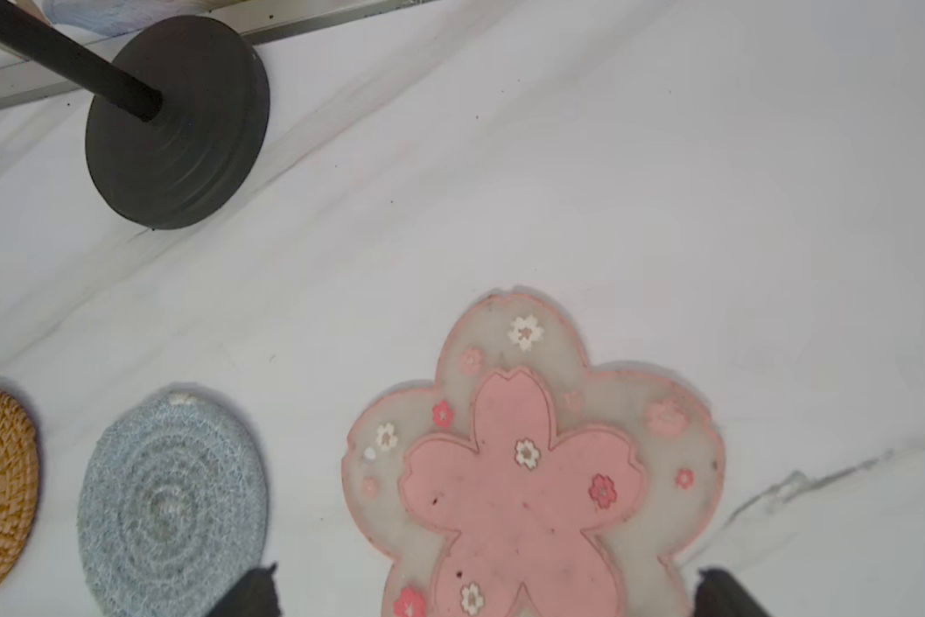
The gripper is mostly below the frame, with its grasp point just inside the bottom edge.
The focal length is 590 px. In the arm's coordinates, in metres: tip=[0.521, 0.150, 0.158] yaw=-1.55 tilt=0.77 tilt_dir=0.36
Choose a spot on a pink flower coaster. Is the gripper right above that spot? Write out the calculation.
Pink flower coaster: at (535, 478)
Spot straight below the gripper: (587, 506)
Offset right in the picture ≈ -0.020 m
Offset up in the picture ≈ 0.009 m
Picture right, in the arm's axes = (cos(yaw), sin(yaw)) = (cos(-1.55), sin(-1.55)) = (0.021, -1.000)
Picture up, in the arm's axes = (-sin(yaw), cos(yaw)) = (1.000, 0.021)
Move = offset right × picture right + offset up × picture up = -0.020 × (0.021, -1.000) + 0.009 × (1.000, 0.021) = (0.009, 0.020) m
Target = tip + move = (0.521, 0.150) + (0.009, 0.020) = (0.530, 0.170) m
Length of the move = √(0.009² + 0.020²) = 0.022 m
Lined up (within 0.02 m)? 0.022 ≥ 0.02, so no
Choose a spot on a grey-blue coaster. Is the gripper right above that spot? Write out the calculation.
Grey-blue coaster: at (173, 507)
Spot straight below the gripper: (587, 506)
Offset right in the picture ≈ -0.192 m
Offset up in the picture ≈ -0.005 m
Picture right, in the arm's axes = (cos(yaw), sin(yaw)) = (cos(-1.55), sin(-1.55)) = (0.021, -1.000)
Picture up, in the arm's axes = (-sin(yaw), cos(yaw)) = (1.000, 0.021)
Move = offset right × picture right + offset up × picture up = -0.192 × (0.021, -1.000) + (-0.005) × (1.000, 0.021) = (-0.009, 0.192) m
Target = tip + move = (0.521, 0.150) + (-0.009, 0.192) = (0.512, 0.342) m
Length of the move = √((-0.009)² + 0.192²) = 0.192 m
Lined up (within 0.02 m)? 0.192 ≥ 0.02, so no
